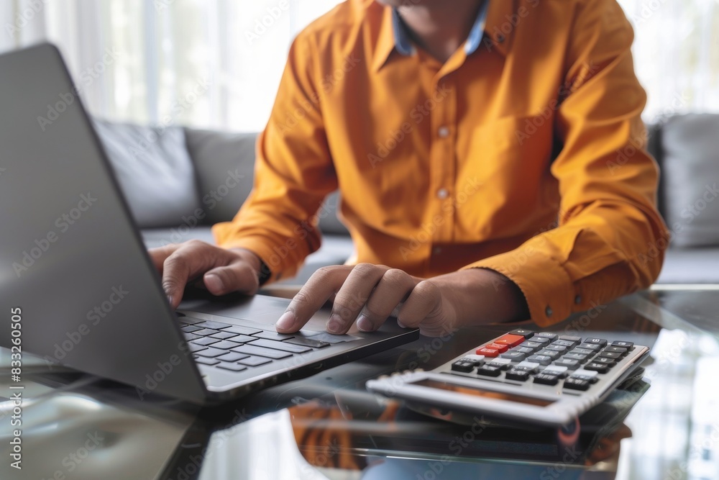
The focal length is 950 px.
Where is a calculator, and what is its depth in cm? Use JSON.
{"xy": [520, 378], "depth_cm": 61.3}
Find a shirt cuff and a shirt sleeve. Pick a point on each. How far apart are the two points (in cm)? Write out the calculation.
Shirt cuff: pixel (535, 282), depth ≈ 89.0 cm
Shirt sleeve: pixel (286, 174), depth ≈ 129.4 cm
Offset in the image plane ≈ 29.4 cm
Depth offset = 129.4 - 89.0 = 40.4 cm
Straight-line distance = √(offset in the image plane² + depth offset²) = √(29.4² + 40.4²) = 50.0 cm
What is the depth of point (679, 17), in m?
2.610
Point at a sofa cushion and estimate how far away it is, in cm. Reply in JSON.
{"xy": [151, 171], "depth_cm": 228.2}
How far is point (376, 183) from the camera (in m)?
1.223
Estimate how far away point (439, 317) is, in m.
0.771
